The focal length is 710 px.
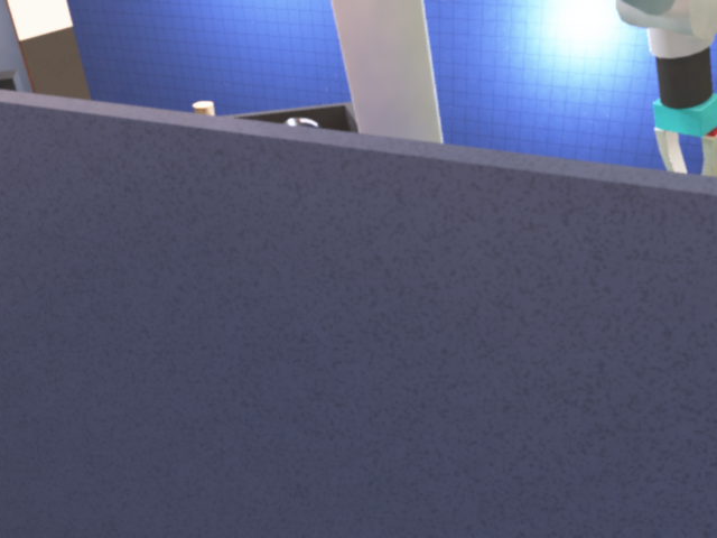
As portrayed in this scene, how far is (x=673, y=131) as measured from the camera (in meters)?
0.939

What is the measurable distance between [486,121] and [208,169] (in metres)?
1.101

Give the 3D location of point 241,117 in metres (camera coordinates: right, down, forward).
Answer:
(-0.181, -0.235, 1.104)

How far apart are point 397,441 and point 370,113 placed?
0.301 metres

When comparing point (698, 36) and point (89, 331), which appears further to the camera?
point (698, 36)

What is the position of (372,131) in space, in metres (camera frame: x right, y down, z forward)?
(0.013, -0.122, 0.629)

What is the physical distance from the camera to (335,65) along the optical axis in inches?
59.52

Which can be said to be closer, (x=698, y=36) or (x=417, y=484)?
(x=417, y=484)

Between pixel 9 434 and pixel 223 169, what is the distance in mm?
425

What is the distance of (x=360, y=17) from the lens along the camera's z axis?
0.567m

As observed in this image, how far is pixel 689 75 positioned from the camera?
87.1 cm

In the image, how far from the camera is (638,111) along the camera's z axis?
1.275m

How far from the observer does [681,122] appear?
0.920 meters

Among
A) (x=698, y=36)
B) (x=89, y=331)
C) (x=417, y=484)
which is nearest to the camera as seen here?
(x=417, y=484)

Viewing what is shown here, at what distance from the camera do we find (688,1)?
785 mm

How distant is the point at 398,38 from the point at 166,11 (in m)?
1.233

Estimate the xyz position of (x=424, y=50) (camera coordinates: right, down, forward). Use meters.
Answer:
(0.056, -0.185, 0.597)

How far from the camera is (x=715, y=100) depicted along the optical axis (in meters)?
0.895

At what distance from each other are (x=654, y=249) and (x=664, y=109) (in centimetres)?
71.6

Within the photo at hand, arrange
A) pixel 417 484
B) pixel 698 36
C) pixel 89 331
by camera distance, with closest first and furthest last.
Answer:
1. pixel 417 484
2. pixel 89 331
3. pixel 698 36

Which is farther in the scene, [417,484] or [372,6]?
[372,6]

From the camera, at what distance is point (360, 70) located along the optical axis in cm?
59.6

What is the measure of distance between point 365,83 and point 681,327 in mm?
367
